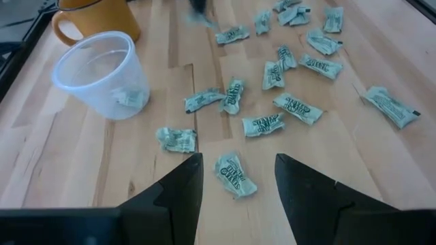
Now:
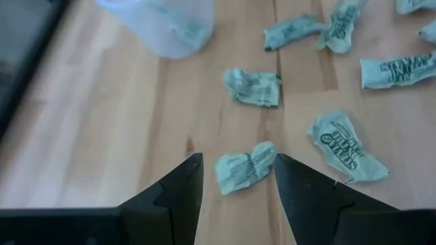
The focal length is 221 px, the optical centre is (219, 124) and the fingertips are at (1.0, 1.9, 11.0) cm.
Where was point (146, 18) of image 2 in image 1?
[97, 94]
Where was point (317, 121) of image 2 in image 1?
[218, 160]
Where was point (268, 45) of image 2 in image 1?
[188, 109]
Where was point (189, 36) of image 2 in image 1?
[131, 103]
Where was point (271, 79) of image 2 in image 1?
[189, 133]
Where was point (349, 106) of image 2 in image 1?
[238, 148]
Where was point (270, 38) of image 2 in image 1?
[189, 104]
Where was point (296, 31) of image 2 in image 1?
[205, 100]
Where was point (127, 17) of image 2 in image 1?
[82, 93]
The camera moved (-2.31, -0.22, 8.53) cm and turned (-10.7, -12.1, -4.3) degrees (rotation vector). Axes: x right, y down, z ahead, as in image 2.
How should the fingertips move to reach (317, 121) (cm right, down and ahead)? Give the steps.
Match in image 1: (218, 160)
Lens distortion: small
Without the rotation = (218, 160) rotated by (10.7, 12.1, 4.3) degrees = (264, 120)
Shift in x = 264 - 317 = -53 px
Pixels from centre = 264 - 219 = 45 px
Depth = (focal length * move right - pixels from centre * move ahead) / shift = (221 * (-2.31) - 45 * 8.53) / (-53) = (-510.51 - 383.85) / (-53) = -894.36 / (-53) = 16.9 cm
Right of the camera = (x - centre x) * depth / focal length = (317 - 219) * 16.9 / 221 = 7.5 cm
Down from the camera = (y - centre y) * depth / focal length = (121 - 124) * 16.9 / 221 = -0.2 cm
Offset = (right, down, depth) - fingertips = (7.5, -0.2, 16.9) - (1.0, 1.9, 11.0) = (6.5, -2.1, 5.9) cm
Is that point where the fingertips would close? no
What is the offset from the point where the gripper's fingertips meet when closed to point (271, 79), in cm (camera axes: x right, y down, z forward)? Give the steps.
Match in image 1: (189, 133)
Lens distortion: small
Without the rotation = (189, 133) rotated by (10.7, 12.1, 4.3) degrees = (237, 91)
Shift in x = 237 - 271 = -34 px
Pixels from centre = 237 - 219 = 18 px
Depth = (focal length * move right - pixels from centre * move ahead) / shift = (221 * (-2.31) - 18 * 8.53) / (-34) = (-510.51 - 153.54) / (-34) = -664.05 / (-34) = 19.5 cm
Right of the camera = (x - centre x) * depth / focal length = (271 - 219) * 19.5 / 221 = 4.6 cm
Down from the camera = (y - centre y) * depth / focal length = (79 - 124) * 19.5 / 221 = -4.0 cm
Offset = (right, down, depth) - fingertips = (4.6, -4.0, 19.5) - (1.0, 1.9, 11.0) = (3.6, -5.9, 8.5) cm
Is that point where the fingertips would close? no
